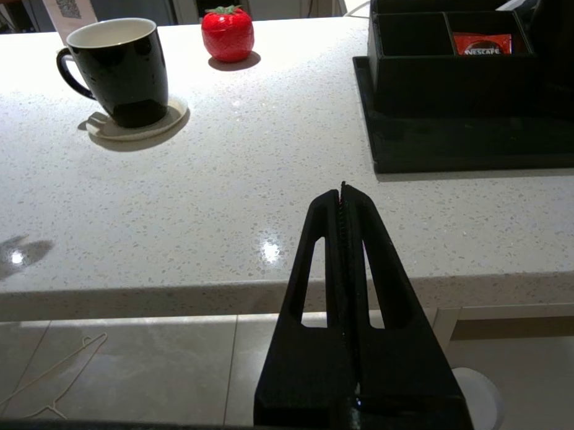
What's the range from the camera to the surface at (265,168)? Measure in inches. The camera is 14.9 in from the surface at (265,168).
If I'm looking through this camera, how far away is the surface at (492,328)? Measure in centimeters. I'd estimate 110.8 cm.
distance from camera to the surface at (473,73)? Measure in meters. Maybe 0.392 m.
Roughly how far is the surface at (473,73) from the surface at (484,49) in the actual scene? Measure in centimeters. Around 6.1 cm, point to point.
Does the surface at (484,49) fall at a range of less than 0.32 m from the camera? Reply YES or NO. NO.
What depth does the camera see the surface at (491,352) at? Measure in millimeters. Maybe 1067 mm.
